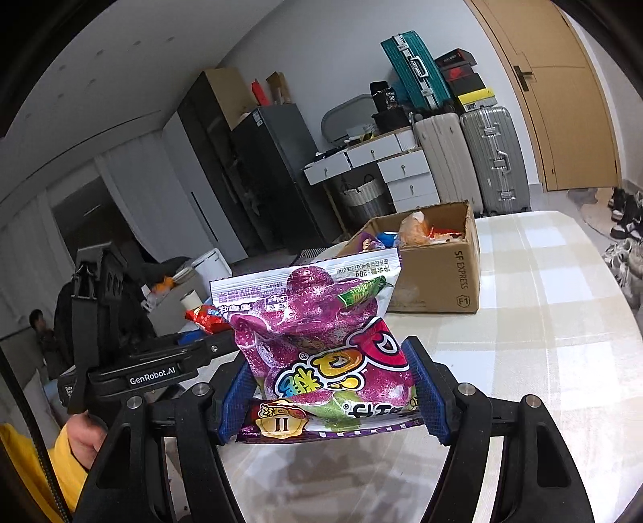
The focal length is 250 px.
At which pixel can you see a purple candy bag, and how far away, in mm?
[322,341], 90 mm

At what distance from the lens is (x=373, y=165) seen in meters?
1.901

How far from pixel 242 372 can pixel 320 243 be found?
2335 millimetres

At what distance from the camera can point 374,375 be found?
8.7cm

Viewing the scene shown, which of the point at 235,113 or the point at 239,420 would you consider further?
the point at 235,113

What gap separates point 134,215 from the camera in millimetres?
2612

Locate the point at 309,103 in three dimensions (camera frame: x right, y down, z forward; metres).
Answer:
(-0.229, -1.816, 2.099)

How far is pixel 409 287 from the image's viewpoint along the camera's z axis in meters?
0.315

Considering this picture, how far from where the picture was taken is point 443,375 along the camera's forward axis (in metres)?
0.079

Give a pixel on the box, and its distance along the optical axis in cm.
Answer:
(438,274), 27.8 cm

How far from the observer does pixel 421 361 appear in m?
0.087

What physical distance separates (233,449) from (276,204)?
242.8cm

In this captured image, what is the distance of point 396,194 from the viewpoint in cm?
175.6

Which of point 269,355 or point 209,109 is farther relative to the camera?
point 209,109

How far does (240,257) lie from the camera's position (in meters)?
3.372

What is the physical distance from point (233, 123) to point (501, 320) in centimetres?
292.0

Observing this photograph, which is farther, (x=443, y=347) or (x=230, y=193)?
(x=230, y=193)

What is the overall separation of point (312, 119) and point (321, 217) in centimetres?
109.7

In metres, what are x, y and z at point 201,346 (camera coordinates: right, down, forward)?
(-0.094, 0.050, 0.155)
